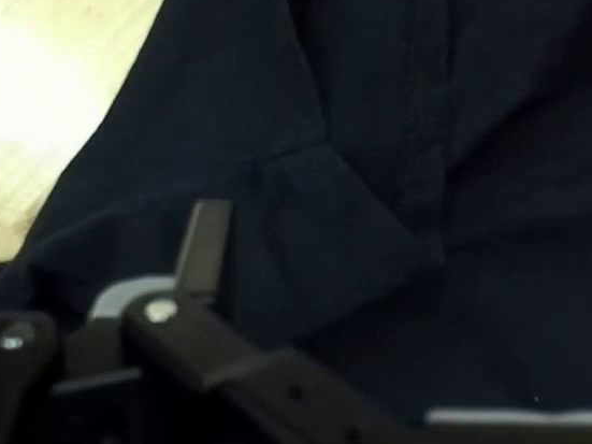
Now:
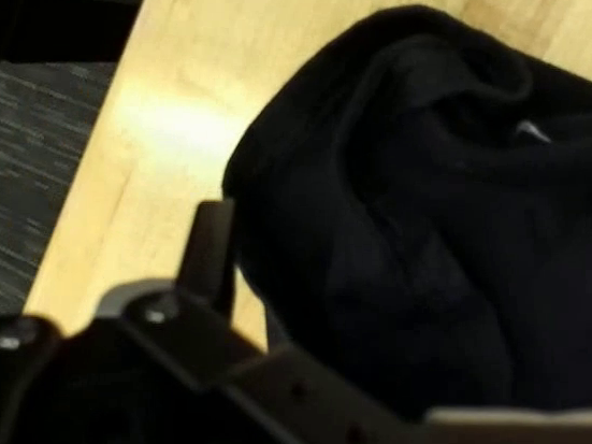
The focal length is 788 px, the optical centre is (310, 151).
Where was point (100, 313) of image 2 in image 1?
on the gripper
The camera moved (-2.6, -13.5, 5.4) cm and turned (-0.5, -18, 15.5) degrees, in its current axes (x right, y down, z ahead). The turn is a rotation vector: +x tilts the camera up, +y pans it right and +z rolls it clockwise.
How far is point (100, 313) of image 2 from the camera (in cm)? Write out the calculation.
In image 1: it moves with the camera, so can't triangulate
Depth by eye ~ 11.8 cm
